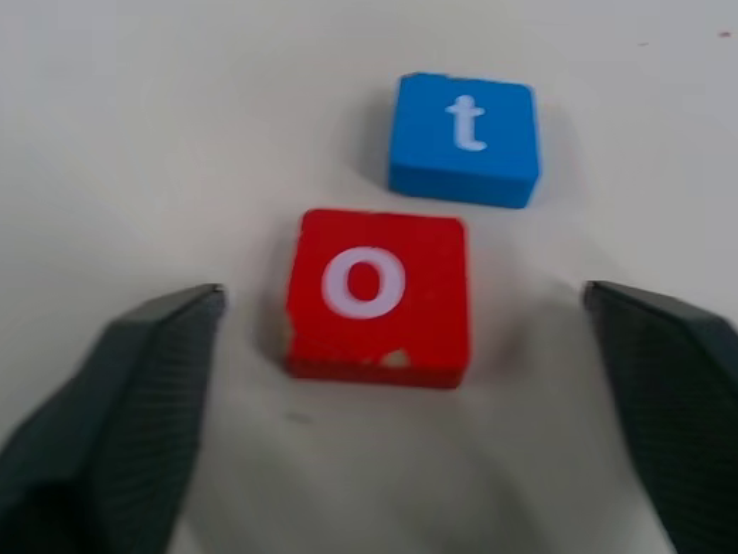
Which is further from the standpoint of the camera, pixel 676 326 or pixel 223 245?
pixel 223 245

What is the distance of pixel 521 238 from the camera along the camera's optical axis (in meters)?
0.118

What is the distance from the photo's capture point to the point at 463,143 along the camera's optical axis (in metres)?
0.120

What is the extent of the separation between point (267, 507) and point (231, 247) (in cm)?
5.1

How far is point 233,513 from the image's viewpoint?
0.287 feet

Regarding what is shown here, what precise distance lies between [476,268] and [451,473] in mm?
42

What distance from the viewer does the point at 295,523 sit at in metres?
0.088

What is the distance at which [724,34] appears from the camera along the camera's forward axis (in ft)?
0.509

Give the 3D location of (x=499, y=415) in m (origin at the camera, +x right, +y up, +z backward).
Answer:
(0.023, -0.024, -0.098)

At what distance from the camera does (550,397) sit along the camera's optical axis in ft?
0.328

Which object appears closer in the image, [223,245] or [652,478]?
[652,478]

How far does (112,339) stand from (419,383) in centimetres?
5.1

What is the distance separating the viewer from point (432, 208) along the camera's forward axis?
0.124 m

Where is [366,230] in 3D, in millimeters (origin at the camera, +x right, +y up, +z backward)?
(-1, 9, -107)

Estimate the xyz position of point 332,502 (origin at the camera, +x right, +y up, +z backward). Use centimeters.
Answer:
(-0.6, -3.6, -9.0)

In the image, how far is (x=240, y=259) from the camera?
113 mm

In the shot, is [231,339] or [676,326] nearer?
[676,326]

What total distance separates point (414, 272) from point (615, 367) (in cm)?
3.7

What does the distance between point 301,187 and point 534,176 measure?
1.97 inches

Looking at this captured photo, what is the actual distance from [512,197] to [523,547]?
6.8 cm

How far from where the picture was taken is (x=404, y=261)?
0.339ft
